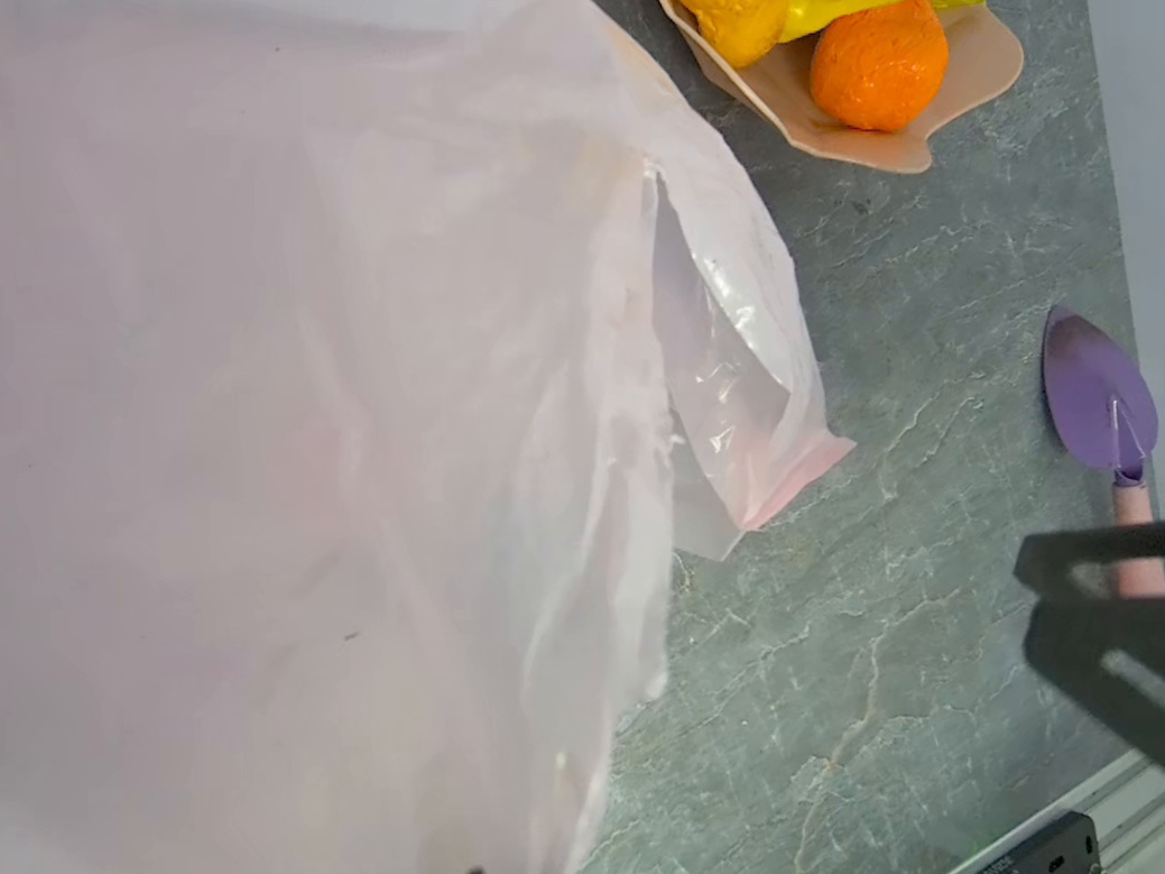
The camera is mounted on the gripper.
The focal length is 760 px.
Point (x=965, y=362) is 0.0 centimetres above the table.
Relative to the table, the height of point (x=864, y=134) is 5.8 centimetres.
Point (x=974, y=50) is 6.5 centimetres above the table.
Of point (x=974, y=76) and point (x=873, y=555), point (x=974, y=76) is higher.
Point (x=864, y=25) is 7.1 centimetres above the table.
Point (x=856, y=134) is 5.8 centimetres above the table.
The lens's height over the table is 29.0 centimetres.
